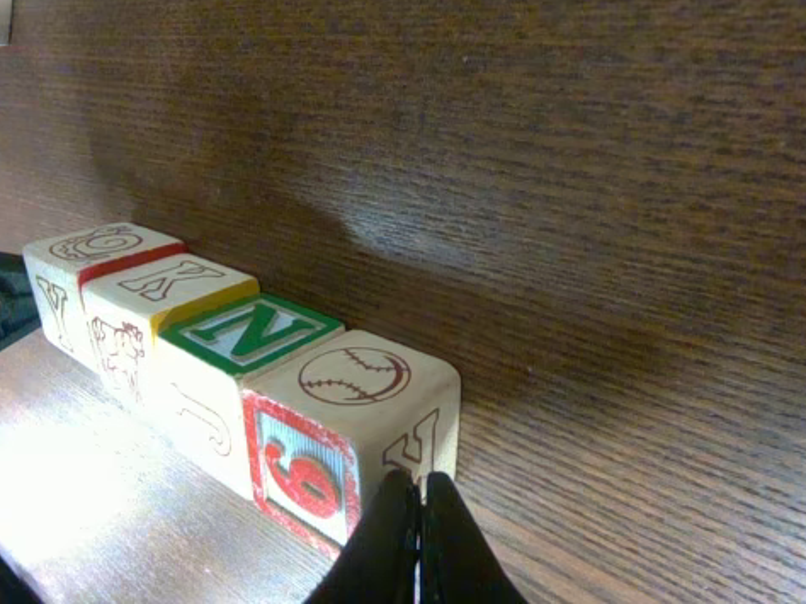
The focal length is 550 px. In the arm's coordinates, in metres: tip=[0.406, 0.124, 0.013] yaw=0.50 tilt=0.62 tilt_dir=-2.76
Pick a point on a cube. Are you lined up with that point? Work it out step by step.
Cube: at (73, 257)
Where the gripper would land if lowered straight down: (471, 443)
Gap right in the picture ~ -0.103 m
Gap up in the picture ~ 0.026 m
Picture right, in the arm's axes = (cos(yaw), sin(yaw)) = (cos(0.50), sin(0.50)) = (0.878, 0.479)
Picture up, in the arm's axes = (-sin(yaw), cos(yaw)) = (-0.479, 0.878)
Move = gap right * picture right + gap up * picture up = -0.103 * (0.878, 0.479) + 0.026 * (-0.479, 0.878) = (-0.103, -0.027) m
New position = tip + move = (0.406, 0.124) + (-0.103, -0.027) = (0.303, 0.097) m
Distance to move = sqrt((-0.103)**2 + (-0.027)**2) = 0.106 m
Lined up (within 0.02 m)? 0.106 >= 0.02, so no
